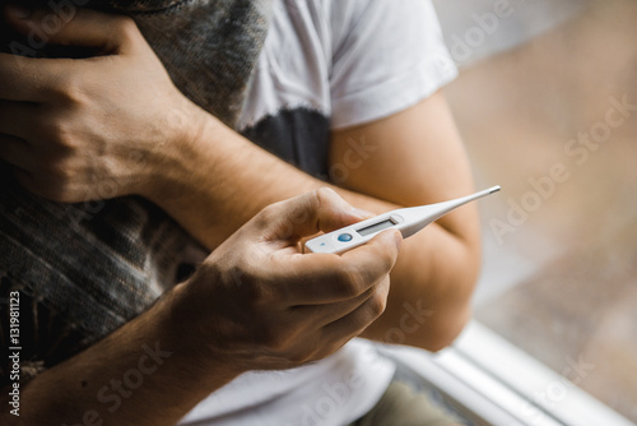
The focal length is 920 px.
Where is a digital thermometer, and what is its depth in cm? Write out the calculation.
Pixel: (387, 222)
Edges: (306, 250), (497, 189)
Apparent span = √((497 − 306)² + (250 − 189)²) = 201 px
True span ≈ 12.2 cm
Distance from the camera = focal length × true span ÷ apparent span = 920 × 12.2 ÷ 201 = 55.8 cm
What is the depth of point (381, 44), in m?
0.70
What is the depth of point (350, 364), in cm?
82.4
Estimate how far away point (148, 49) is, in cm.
64.7
